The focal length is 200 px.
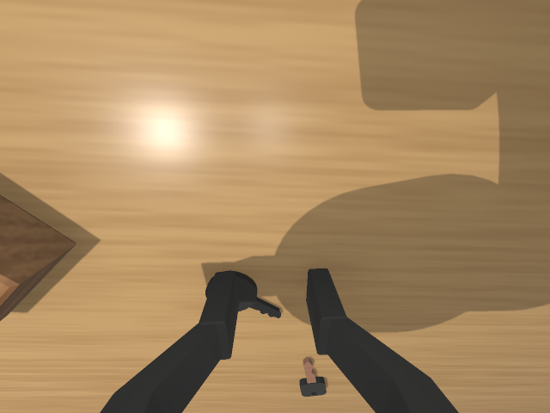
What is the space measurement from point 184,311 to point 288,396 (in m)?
0.116

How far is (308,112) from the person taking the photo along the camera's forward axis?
0.224ft

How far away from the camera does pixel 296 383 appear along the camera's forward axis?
0.486 feet

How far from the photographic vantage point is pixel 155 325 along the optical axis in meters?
0.116

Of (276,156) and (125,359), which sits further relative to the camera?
(125,359)

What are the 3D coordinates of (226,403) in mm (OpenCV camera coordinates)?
(-38, 155, 160)

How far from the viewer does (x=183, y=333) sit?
0.120 meters

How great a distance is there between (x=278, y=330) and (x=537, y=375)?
0.200 m

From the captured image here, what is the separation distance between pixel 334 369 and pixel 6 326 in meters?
0.199

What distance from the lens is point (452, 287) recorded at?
0.352 feet

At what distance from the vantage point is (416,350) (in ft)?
0.435

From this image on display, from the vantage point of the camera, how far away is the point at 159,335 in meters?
0.120

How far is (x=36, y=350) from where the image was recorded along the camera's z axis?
0.124 metres

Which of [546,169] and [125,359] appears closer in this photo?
[546,169]

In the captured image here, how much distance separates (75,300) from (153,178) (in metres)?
0.088

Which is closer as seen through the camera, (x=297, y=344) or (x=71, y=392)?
(x=297, y=344)

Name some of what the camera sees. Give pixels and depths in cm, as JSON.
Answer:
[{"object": "key", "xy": [249, 296], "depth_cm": 10.2}]

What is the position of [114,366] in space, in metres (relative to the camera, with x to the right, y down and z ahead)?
(-0.105, 0.105, 0.133)
